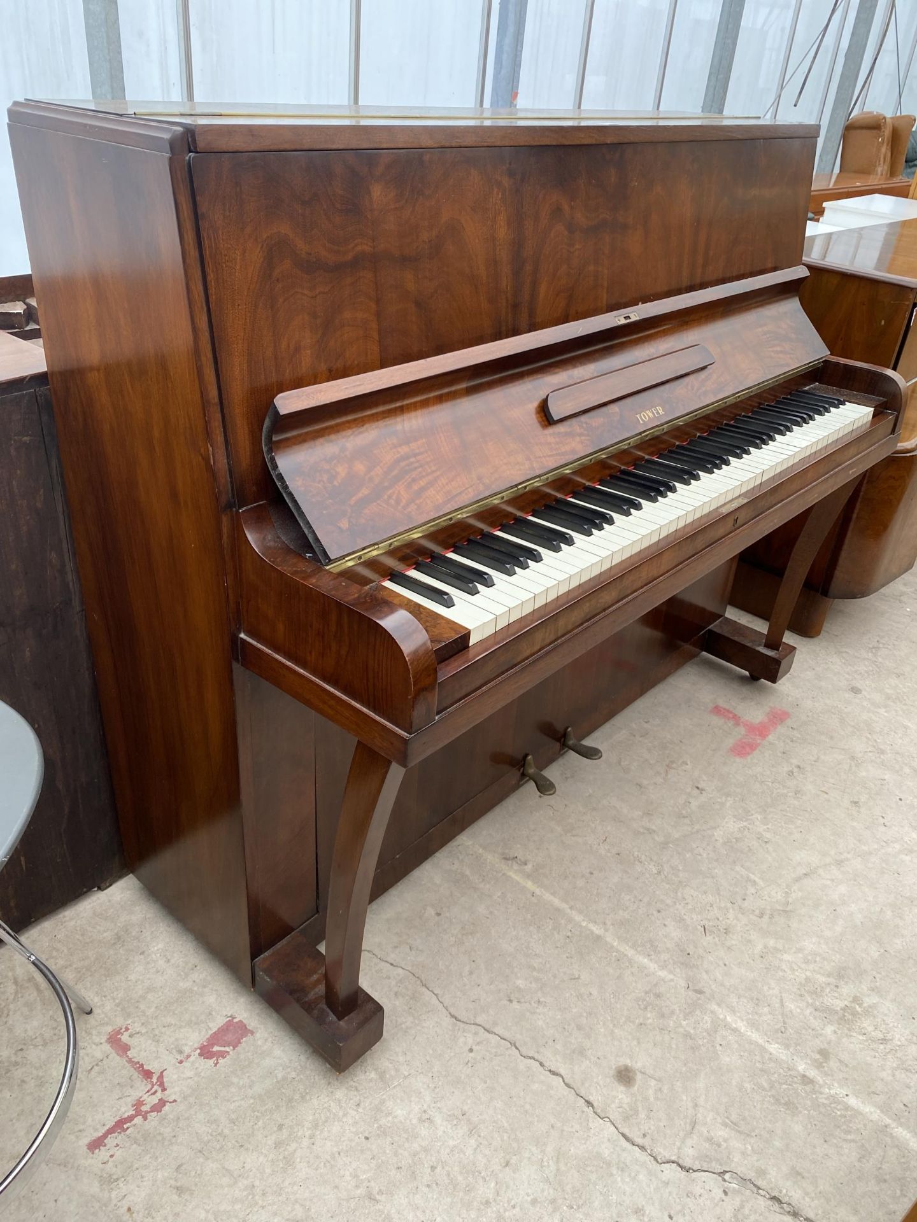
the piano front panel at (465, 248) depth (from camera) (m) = 2.0
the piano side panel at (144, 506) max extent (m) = 1.4
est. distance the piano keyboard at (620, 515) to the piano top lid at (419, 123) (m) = 0.7
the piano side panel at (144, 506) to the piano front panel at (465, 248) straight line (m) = 0.6
